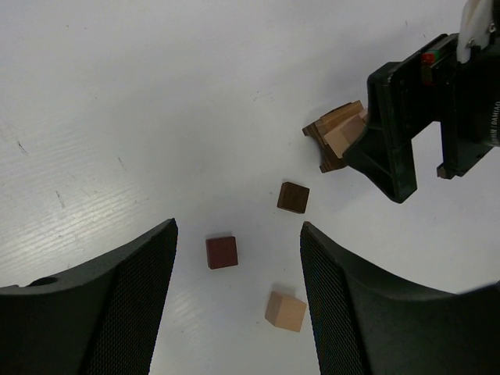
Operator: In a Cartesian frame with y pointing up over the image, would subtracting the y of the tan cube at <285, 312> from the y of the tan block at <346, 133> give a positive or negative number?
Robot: positive
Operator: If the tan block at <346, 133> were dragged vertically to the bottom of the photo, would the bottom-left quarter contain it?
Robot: no
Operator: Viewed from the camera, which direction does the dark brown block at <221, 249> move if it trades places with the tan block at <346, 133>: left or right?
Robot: right
